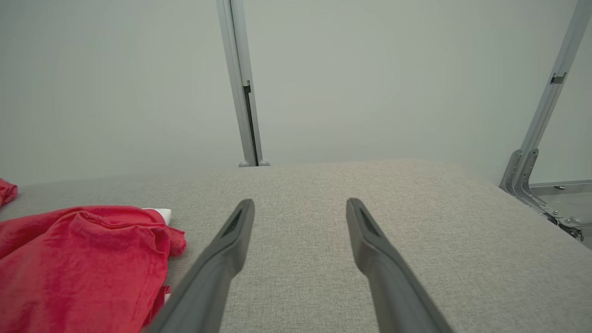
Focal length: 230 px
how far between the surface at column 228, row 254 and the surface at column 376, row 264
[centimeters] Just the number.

4.9

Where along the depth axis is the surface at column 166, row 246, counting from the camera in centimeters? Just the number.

21.7

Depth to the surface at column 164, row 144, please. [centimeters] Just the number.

77.7

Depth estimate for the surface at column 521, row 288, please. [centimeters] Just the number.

20.5

